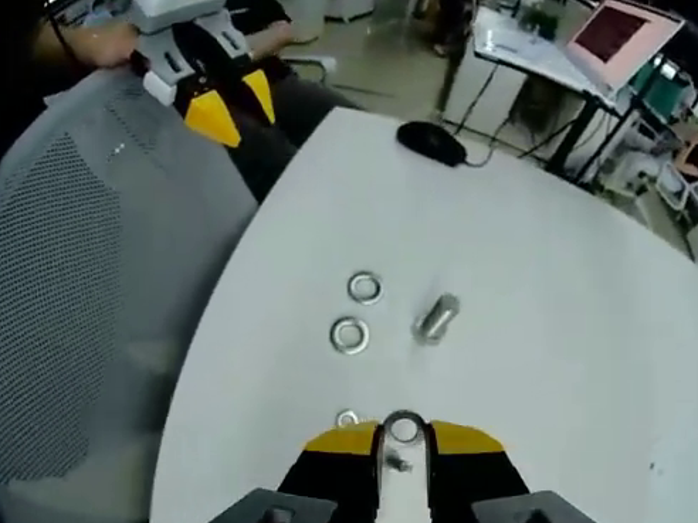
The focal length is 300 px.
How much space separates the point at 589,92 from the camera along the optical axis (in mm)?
321

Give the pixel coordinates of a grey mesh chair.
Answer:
[50, 278]

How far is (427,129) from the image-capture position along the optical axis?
1.339 feet

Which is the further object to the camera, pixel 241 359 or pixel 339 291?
pixel 339 291

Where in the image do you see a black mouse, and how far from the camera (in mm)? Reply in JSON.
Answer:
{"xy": [430, 141], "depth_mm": 405}

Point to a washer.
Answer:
(403, 424)

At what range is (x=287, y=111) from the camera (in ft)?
2.626

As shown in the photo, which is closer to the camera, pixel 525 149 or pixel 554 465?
pixel 554 465

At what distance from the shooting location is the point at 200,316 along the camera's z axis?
0.999ft

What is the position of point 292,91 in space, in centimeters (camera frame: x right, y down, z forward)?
(-18.9, -52.5, 81.1)

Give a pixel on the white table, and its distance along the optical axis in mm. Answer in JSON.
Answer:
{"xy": [561, 420], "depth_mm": 223}

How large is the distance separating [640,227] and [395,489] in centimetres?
67.5

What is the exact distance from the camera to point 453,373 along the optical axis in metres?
0.255

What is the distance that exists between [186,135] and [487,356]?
1.221ft

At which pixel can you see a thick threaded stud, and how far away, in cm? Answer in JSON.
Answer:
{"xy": [436, 316], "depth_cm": 23.5}

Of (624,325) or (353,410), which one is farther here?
(624,325)

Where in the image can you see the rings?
[348, 333]

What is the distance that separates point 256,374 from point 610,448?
407mm

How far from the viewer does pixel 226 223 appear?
0.327 m

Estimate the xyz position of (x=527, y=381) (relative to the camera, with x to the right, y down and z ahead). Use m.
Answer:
(0.179, 0.122, 0.248)

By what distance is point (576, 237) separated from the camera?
14.28 inches

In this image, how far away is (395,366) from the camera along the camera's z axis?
25.8cm

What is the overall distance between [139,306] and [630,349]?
1.971 ft
